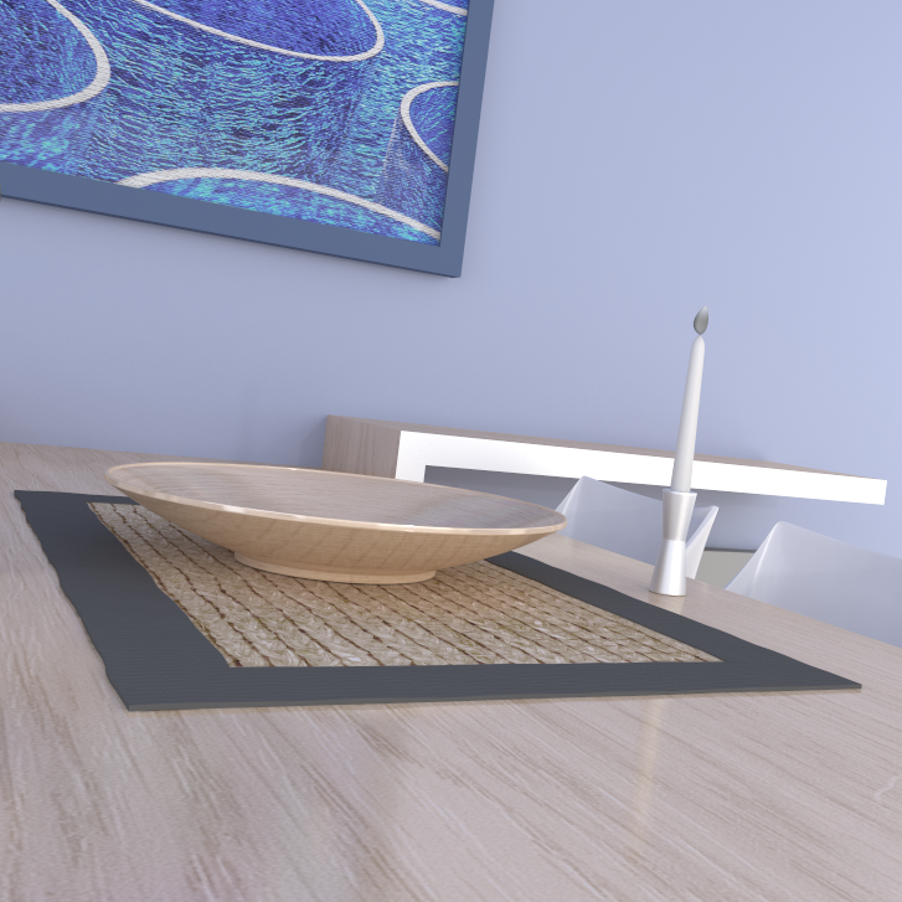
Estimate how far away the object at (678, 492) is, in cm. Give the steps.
Endpoints: (700, 309), (671, 595)
True size: about 34.5 cm
Apparent size = sqrt((700 - 671)^2 + (595 - 309)^2) = 287 px
Focal length: about 1100 px
Depth = focal length * true size / apparent size = 1100 * 34.5 / 287 = 132.2 cm
